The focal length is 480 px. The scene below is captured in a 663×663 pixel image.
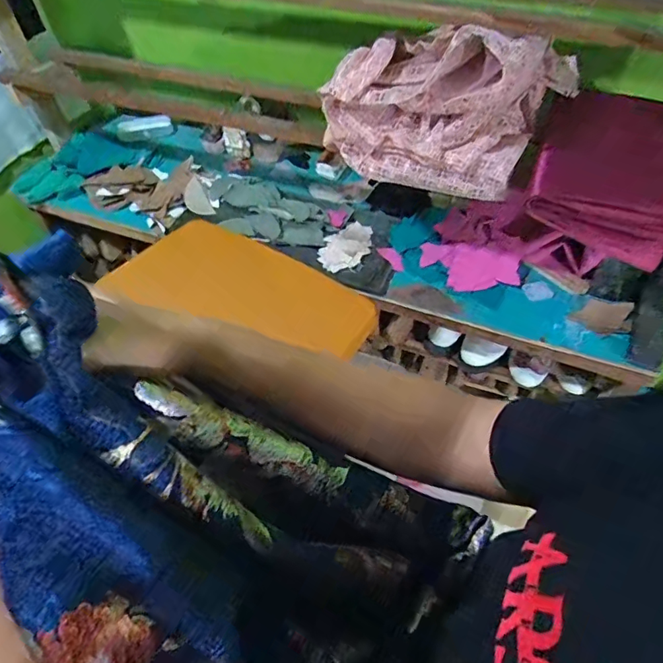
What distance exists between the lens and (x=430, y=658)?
30.9 cm

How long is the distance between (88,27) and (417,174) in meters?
1.124

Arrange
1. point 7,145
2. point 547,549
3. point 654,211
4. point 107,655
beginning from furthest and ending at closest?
point 7,145 > point 654,211 > point 547,549 > point 107,655

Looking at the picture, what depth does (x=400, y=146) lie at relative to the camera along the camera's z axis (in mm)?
752

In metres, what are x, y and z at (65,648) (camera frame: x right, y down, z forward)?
(-0.106, 0.126, 0.193)

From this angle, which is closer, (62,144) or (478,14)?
(478,14)

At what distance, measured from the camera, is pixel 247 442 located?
0.871 ft

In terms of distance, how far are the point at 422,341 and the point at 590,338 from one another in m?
0.388

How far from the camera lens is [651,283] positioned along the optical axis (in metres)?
0.907

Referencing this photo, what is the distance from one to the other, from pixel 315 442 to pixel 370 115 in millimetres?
600

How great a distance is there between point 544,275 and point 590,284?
0.088 m

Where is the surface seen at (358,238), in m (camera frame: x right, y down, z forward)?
(0.061, -0.208, 1.084)

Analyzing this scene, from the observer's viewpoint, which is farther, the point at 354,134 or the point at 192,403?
the point at 354,134

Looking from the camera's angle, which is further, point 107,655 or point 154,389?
point 154,389

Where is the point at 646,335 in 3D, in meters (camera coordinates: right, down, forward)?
(0.572, 0.007, 0.879)

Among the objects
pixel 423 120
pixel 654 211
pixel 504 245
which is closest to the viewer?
pixel 654 211

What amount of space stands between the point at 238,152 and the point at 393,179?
609mm

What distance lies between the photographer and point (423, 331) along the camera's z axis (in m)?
1.177

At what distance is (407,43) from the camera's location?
735 mm

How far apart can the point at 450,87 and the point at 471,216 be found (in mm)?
391

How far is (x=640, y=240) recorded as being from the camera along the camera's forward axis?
0.714 m

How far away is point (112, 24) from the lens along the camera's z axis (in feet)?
4.253

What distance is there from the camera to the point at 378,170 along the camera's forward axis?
80.4 centimetres
